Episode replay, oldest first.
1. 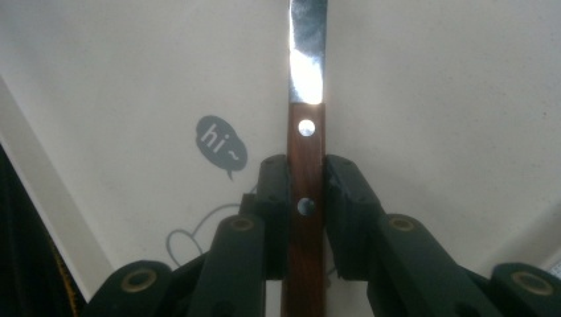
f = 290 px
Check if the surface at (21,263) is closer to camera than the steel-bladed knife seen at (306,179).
no
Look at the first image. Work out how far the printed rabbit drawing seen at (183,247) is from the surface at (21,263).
10.3 cm
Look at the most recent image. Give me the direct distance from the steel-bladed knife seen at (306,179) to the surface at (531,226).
8.8 cm
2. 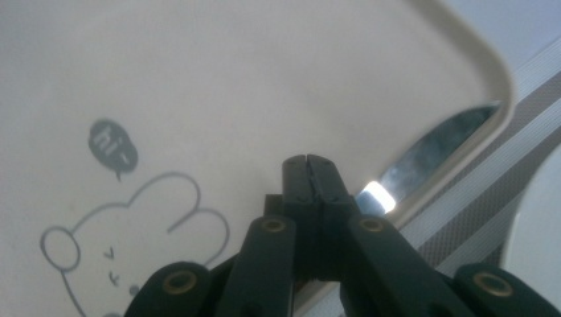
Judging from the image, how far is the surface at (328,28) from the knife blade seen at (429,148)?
8.6 cm
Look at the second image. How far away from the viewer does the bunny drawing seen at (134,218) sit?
13.7 cm
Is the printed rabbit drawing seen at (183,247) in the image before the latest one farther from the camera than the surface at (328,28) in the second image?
no
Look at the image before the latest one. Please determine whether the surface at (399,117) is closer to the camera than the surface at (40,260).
yes
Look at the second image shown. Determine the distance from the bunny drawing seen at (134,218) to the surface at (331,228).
10.4 cm
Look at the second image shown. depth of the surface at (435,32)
16.4 cm
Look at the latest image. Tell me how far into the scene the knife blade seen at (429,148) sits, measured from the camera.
14.6 cm
